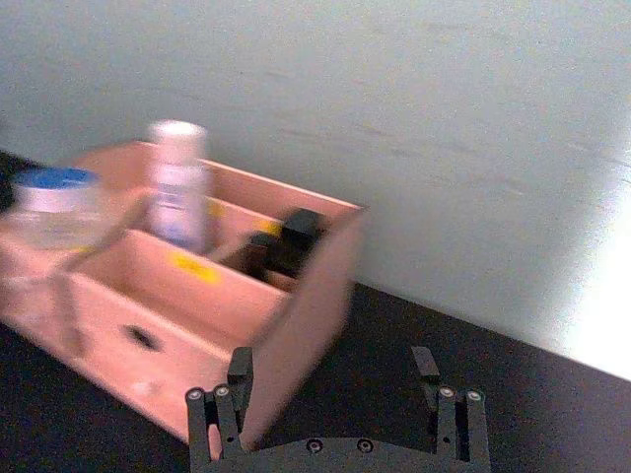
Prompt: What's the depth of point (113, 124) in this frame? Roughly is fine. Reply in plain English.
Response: In this image, the depth of point (113, 124) is roughly 586mm.

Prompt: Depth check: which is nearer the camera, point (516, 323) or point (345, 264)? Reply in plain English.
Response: When point (516, 323) and point (345, 264) are compared by distance to the camera, the closer is point (345, 264).

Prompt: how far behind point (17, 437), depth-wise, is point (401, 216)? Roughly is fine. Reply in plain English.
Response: The depth of point (401, 216) minus the depth of point (17, 437) comes out to 178mm.

